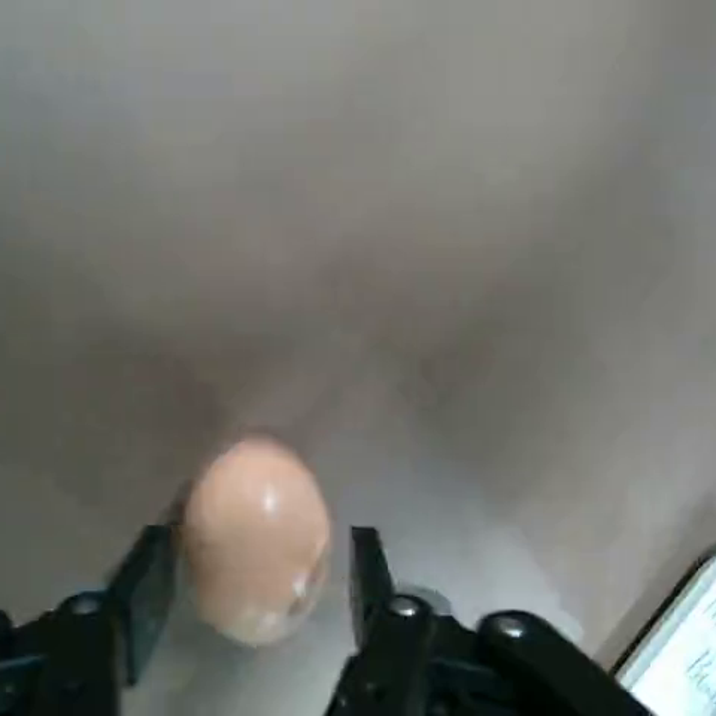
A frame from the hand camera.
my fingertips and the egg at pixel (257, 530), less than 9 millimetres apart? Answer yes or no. No.
